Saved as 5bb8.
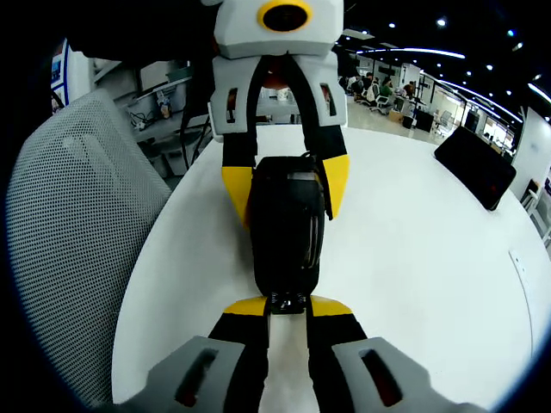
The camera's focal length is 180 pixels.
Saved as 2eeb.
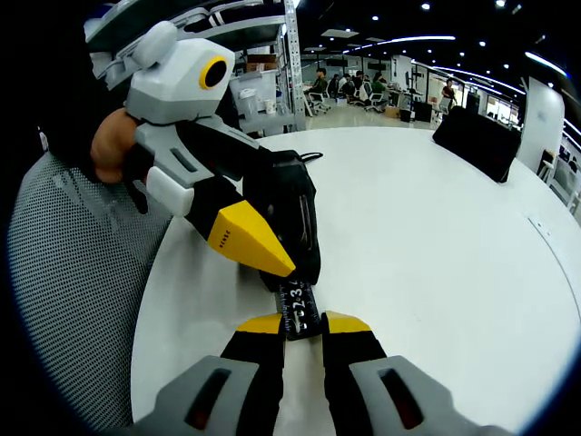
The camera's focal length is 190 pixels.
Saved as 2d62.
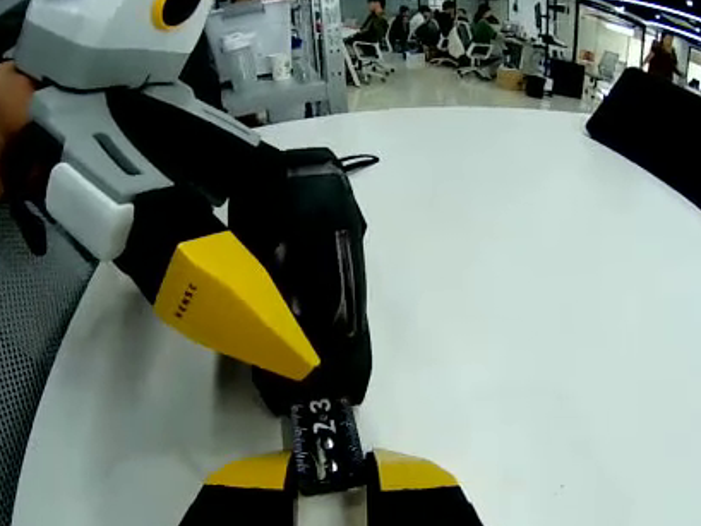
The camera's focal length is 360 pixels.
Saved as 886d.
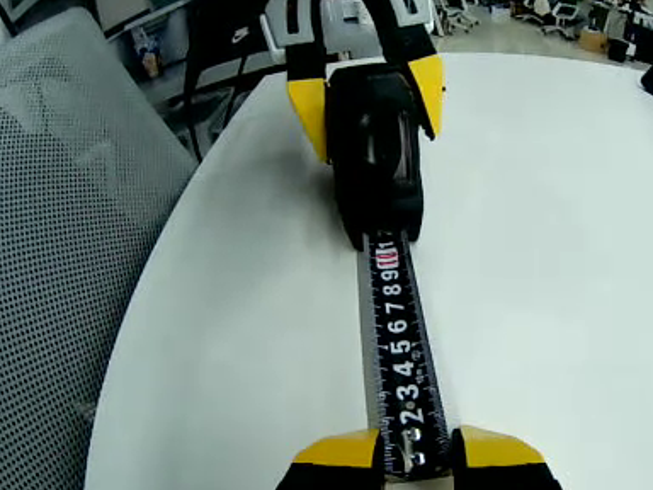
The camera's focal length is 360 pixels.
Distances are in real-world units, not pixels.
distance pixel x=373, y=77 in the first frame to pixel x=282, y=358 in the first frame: 552 centimetres
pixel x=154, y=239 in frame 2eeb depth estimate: 20 centimetres
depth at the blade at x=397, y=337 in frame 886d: 14 centimetres
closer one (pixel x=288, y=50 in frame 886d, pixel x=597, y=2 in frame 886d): Pixel x=288, y=50 in frame 886d
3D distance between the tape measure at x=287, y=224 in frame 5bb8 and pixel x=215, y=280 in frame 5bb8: 9 centimetres
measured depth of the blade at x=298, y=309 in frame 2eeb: 11 centimetres
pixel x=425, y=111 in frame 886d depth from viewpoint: 19 centimetres
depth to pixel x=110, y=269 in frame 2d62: 22 centimetres
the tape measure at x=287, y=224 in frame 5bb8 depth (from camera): 10 centimetres
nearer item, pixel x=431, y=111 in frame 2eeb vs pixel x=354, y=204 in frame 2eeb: Pixel x=354, y=204 in frame 2eeb
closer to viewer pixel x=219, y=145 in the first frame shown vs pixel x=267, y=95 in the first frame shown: Pixel x=219, y=145 in the first frame shown
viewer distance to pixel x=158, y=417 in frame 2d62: 13 centimetres
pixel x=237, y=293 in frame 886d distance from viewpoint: 19 centimetres
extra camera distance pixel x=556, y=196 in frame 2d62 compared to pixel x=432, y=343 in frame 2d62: 11 centimetres
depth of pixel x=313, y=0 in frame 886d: 17 centimetres
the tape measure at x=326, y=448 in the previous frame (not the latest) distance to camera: 11 centimetres
